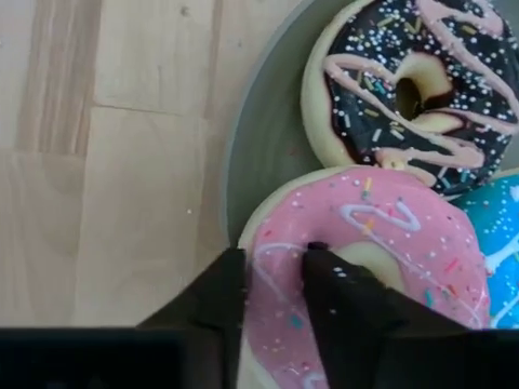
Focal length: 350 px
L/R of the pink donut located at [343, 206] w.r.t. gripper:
right
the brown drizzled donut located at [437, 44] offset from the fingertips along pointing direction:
3 cm
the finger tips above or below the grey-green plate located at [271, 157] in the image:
below
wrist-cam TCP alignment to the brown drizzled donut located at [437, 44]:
right by 6 cm; up by 6 cm
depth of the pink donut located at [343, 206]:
9 cm
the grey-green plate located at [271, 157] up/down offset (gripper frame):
up by 2 cm
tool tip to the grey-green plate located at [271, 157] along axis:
4 cm
